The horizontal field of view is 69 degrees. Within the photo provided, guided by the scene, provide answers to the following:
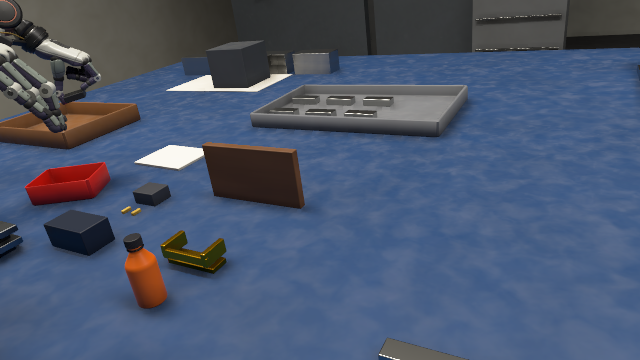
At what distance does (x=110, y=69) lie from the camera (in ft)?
18.20

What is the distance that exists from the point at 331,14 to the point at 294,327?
4507 mm

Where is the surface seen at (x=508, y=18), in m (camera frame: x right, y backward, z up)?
(1.522, -3.741, 1.304)

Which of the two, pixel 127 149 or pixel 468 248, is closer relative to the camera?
pixel 468 248

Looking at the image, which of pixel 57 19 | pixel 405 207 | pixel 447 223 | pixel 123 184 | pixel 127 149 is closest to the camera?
pixel 447 223

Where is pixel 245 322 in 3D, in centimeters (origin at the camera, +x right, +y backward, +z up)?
(-10.1, -62.8, -19.3)

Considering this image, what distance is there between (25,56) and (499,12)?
4535 millimetres

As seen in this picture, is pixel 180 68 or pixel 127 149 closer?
pixel 127 149

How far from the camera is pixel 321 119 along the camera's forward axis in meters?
1.29

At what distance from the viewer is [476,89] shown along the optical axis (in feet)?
4.94

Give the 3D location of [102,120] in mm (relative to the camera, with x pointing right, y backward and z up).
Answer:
(-720, -1534, 197)

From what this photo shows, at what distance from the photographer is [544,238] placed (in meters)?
0.72

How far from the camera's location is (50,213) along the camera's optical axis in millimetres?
1029

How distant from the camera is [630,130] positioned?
105.5 cm

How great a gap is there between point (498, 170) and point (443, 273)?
0.37 meters

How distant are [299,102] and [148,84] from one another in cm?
107.2

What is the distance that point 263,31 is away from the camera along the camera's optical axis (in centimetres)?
516.1

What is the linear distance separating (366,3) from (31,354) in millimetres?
4478

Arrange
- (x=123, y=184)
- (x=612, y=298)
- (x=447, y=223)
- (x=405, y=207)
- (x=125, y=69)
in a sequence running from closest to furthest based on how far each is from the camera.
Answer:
(x=612, y=298), (x=447, y=223), (x=405, y=207), (x=123, y=184), (x=125, y=69)

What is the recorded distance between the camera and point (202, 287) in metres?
0.71

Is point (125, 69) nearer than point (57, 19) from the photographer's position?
No

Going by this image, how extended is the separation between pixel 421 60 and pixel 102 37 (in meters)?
4.67

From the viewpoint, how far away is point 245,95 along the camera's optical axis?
1818 millimetres
